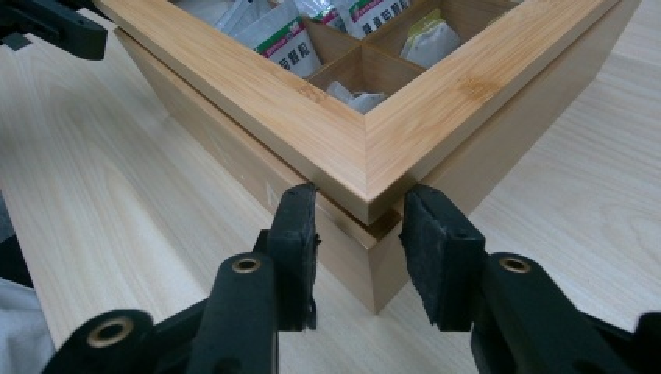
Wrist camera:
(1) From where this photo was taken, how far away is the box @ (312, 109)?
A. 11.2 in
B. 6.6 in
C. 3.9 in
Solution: C
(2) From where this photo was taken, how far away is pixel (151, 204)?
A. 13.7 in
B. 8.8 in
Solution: B
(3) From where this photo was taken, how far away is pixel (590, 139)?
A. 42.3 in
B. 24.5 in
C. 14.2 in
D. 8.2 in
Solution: D
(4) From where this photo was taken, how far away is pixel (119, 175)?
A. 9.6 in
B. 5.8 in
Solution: A
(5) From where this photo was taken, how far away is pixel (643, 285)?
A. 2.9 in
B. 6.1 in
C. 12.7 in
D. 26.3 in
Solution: B
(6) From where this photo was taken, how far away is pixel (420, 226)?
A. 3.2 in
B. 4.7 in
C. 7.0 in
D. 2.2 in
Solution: A
